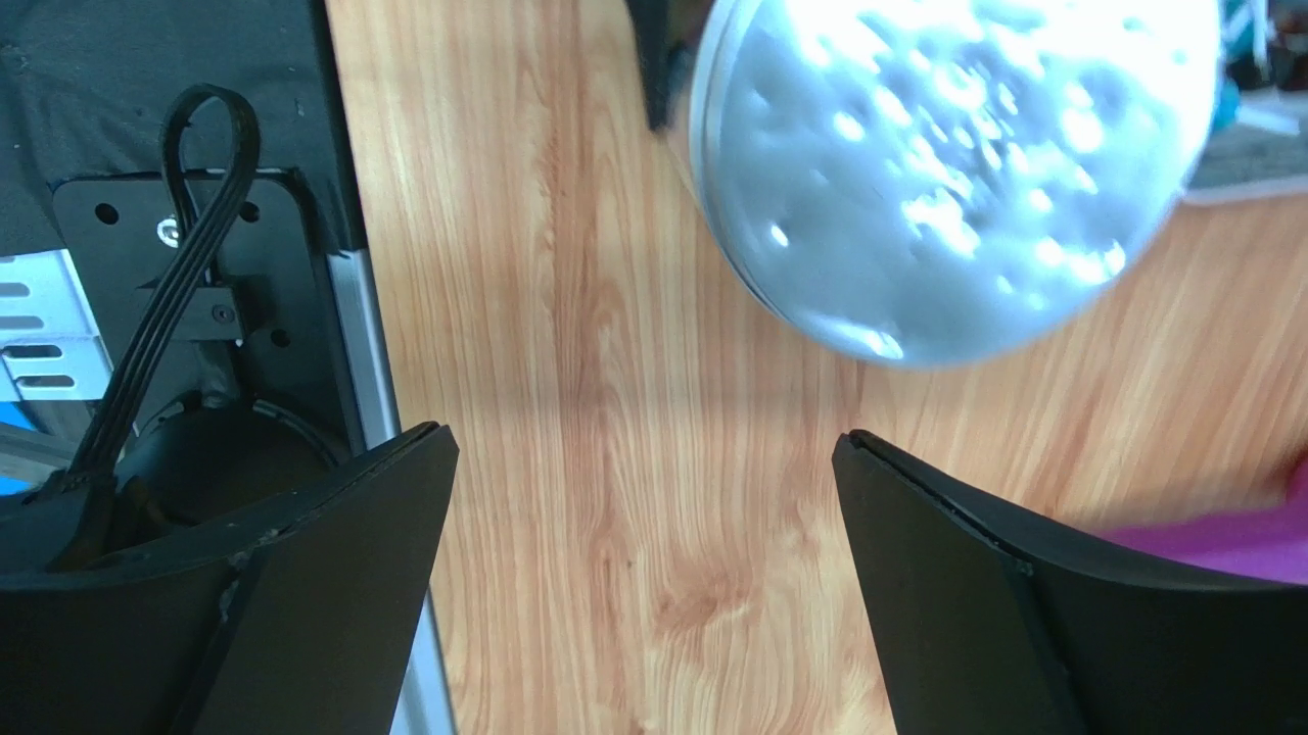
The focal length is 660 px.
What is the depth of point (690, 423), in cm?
24.2
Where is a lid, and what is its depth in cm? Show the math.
Location: (946, 144)
Edge pixels: (696, 183), (1183, 183)
Apparent span = 1183 - 696 = 487 px
Real span: about 8.4 cm
Depth = focal length * real span / apparent span = 660 * 8.4 / 487 = 11.4 cm
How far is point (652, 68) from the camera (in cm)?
18.7
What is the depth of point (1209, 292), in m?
0.23
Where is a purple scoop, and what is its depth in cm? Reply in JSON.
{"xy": [1251, 544], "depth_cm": 23.7}
